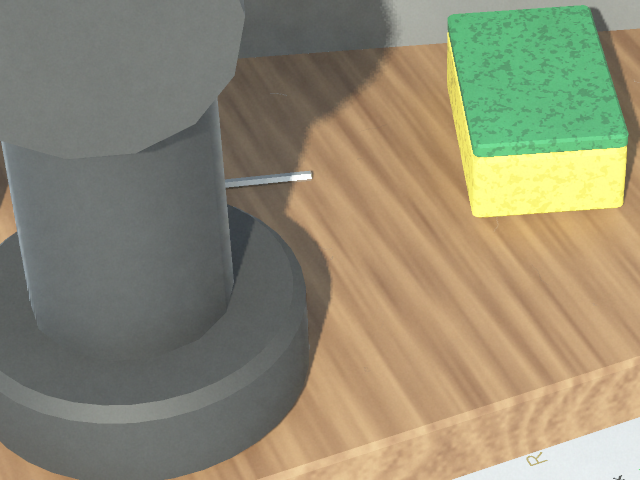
<question>Tell me the distance from the camera to the sponge near (535, 112). (in cm) Roughly is fine.</question>
<answer>72</answer>
<question>Find the distance between pixel (474, 118) and the camera. (in cm) Roughly is fine.</question>
<answer>72</answer>
<question>Depth reading at pixel (561, 312)? (in cm) Roughly is fine.</question>
<answer>69</answer>
<question>How far do you reckon the sponge near (535, 112) is from pixel (157, 380)? (in cm) Roughly is fine.</question>
<answer>19</answer>
<question>From the camera's point of view, which is nearer: pixel (210, 27) or pixel (157, 380)?</question>
<answer>pixel (210, 27)</answer>
<question>Measure pixel (134, 239) to pixel (210, 27), straight line. (in cm) Roughly is fine.</question>
<answer>9</answer>
<question>depth from camera for pixel (534, 447)
(in cm) Roughly is fine.</question>
<answer>68</answer>
<question>Along the viewing direction, how far away is pixel (134, 239)? (in cm) Roughly is fine.</question>
<answer>60</answer>
